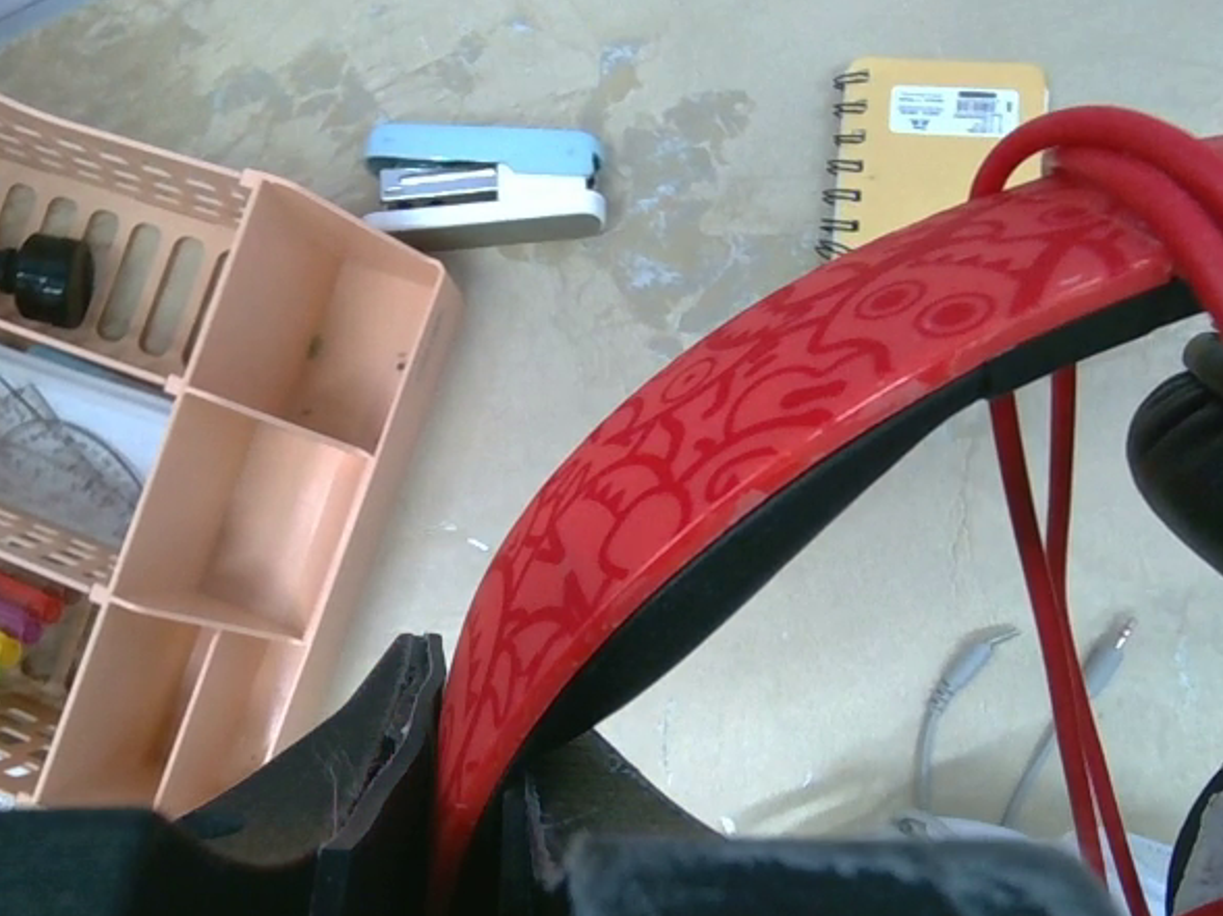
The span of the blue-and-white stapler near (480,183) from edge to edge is 5 cm.
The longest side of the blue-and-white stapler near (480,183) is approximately 9 cm.
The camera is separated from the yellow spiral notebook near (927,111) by 37 cm.
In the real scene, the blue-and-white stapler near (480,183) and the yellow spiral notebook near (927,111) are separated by 19 cm, point to point.
